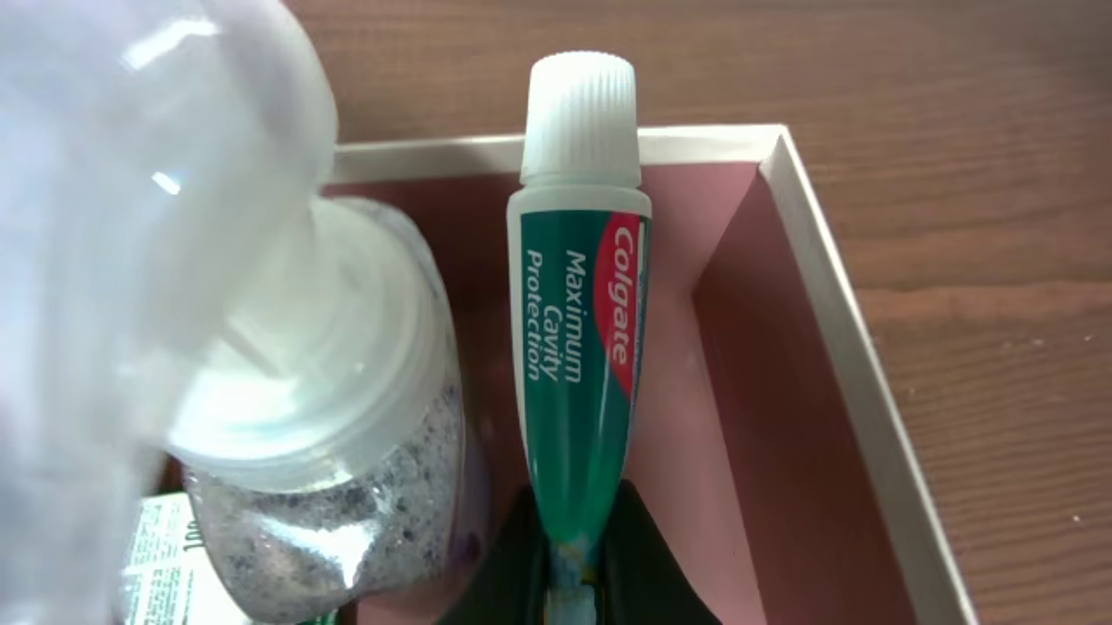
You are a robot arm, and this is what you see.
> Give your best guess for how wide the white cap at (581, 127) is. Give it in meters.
0.015 meters
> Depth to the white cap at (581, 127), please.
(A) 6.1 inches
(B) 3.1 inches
B
